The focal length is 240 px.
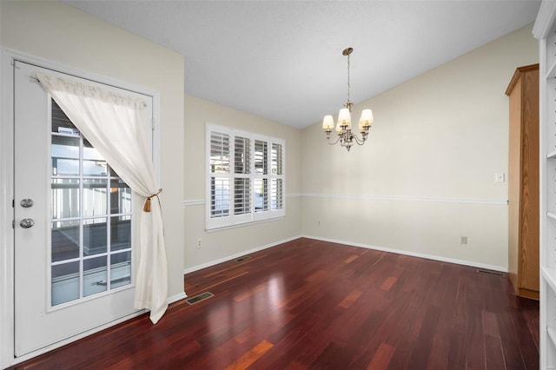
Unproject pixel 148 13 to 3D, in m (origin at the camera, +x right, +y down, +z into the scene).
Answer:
(-1.08, -1.44, 2.00)

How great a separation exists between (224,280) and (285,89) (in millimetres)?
2853

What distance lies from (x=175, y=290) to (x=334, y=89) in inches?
141

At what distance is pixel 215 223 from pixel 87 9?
2650 millimetres

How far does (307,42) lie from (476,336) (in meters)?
3.17

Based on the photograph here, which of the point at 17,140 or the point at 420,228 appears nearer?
the point at 17,140

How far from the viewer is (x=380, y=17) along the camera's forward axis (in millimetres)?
2516

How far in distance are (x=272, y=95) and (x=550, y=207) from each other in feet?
10.7

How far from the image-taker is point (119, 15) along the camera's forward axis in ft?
6.44

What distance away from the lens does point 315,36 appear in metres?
2.61

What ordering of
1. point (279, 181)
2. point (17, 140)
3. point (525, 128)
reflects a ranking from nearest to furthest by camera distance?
point (17, 140) → point (525, 128) → point (279, 181)

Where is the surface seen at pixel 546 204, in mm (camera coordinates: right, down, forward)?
(1526, 111, 1350)

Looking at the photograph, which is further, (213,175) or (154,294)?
(213,175)

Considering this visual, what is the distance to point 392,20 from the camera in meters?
2.57

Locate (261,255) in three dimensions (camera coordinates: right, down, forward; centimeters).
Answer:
(-29, 119, 401)

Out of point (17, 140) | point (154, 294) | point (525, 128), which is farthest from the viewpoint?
point (525, 128)

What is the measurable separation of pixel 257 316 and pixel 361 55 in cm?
328

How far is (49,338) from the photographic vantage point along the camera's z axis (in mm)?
1738

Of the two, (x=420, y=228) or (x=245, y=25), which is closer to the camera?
(x=245, y=25)

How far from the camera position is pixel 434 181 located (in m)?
3.76

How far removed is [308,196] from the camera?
532 cm

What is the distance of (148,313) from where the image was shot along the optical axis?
2.22m

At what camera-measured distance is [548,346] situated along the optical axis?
1.33 metres
